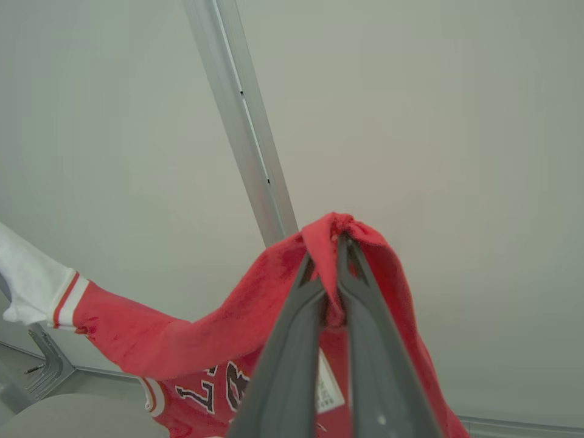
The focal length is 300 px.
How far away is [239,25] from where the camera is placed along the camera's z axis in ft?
1.414

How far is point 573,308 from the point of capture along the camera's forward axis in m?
0.411

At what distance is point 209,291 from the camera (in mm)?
690

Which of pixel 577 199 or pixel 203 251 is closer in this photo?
pixel 577 199

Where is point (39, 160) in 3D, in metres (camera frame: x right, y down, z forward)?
(-0.560, -0.131, 0.703)

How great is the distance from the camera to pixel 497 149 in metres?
0.368

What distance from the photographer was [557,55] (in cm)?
30.7

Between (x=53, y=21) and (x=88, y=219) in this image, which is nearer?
(x=53, y=21)

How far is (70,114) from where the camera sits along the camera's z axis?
0.617 metres

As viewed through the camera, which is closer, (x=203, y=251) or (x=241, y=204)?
(x=241, y=204)

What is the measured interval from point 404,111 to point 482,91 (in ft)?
0.319

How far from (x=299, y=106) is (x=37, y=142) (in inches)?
23.90

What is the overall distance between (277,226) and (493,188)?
35.0 centimetres

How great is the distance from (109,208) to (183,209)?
19.7cm

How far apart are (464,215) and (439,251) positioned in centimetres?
7.2

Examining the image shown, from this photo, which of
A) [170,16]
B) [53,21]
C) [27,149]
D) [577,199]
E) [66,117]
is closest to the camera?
[577,199]

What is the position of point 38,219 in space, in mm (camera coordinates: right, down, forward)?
(-639, 2, 801)

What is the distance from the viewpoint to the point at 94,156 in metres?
0.639

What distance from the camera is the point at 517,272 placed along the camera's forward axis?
0.422 m

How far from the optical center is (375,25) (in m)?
0.367

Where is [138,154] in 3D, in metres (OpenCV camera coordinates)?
(-0.290, -0.123, 0.596)

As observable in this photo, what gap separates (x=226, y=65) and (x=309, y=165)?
0.640ft

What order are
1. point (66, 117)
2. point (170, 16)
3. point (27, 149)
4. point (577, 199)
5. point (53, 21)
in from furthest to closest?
point (27, 149)
point (66, 117)
point (53, 21)
point (170, 16)
point (577, 199)
